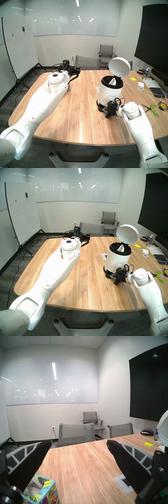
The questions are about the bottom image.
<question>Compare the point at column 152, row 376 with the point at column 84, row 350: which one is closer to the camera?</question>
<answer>The point at column 152, row 376.</answer>
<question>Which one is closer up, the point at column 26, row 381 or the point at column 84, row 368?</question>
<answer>The point at column 26, row 381.</answer>
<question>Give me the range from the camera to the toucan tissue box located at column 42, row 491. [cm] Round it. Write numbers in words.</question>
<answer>Twenty-one centimetres.</answer>
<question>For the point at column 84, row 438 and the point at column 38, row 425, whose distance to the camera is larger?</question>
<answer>The point at column 38, row 425.</answer>
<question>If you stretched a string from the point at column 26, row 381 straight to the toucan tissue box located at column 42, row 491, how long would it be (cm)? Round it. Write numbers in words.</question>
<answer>Two hundred sixty centimetres.</answer>
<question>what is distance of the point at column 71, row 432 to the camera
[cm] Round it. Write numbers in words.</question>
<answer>One hundred four centimetres.</answer>
